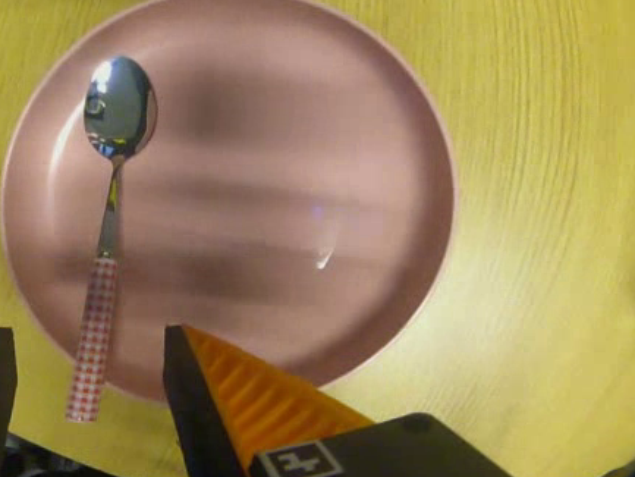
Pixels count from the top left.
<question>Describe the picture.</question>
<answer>A metal spoon with a checked handle rests on a round pink plate on a yellowish wooden table, with part of a black and orange gripper at the bottom edge.</answer>
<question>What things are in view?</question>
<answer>A spoon, a pink plate, a wooden table and part of a black and orange gripper are in view.</answer>
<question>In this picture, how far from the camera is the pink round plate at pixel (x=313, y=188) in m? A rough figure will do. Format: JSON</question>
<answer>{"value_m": 0.23}</answer>
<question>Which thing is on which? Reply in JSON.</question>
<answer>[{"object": "spoon", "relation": "on", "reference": "pink plate"}, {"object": "pink plate", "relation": "on", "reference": "wooden table"}]</answer>
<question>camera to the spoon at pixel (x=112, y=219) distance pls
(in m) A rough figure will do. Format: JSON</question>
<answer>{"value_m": 0.22}</answer>
